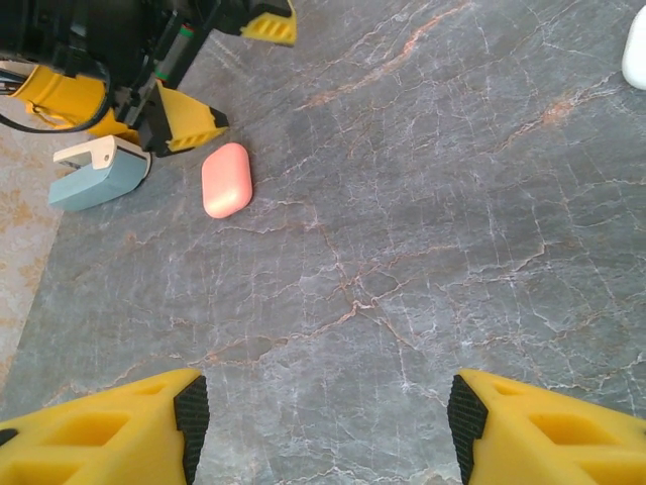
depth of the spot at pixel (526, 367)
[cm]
around 18 cm
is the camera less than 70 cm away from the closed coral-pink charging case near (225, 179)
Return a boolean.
true
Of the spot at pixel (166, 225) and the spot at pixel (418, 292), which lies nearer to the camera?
the spot at pixel (418, 292)
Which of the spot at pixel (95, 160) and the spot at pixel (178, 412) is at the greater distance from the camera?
the spot at pixel (95, 160)
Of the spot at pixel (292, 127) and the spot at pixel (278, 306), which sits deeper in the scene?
the spot at pixel (292, 127)
